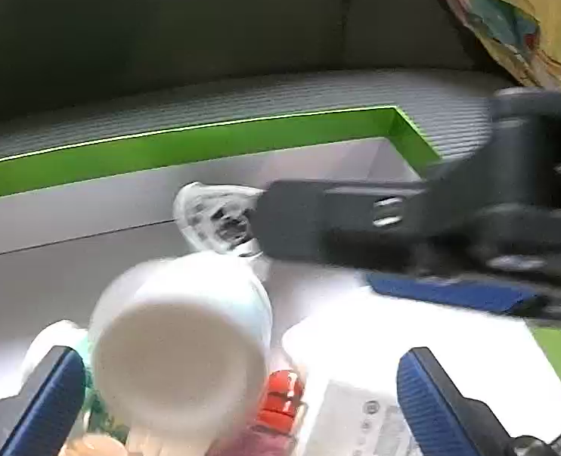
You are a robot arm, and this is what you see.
Input: Estimate the distance that separates point (131,364) and point (100,85). In millimeters, please.
Output: about 318 mm
Input: What's the distance from my viewpoint to point (131,364) (millimeters)?
Output: about 125 mm
Input: Which has the larger depth value, point (255,319) or point (100,85)?
Output: point (100,85)
Input: Distance of point (111,149) from camera < 400 mm? Return a boolean.
Output: true
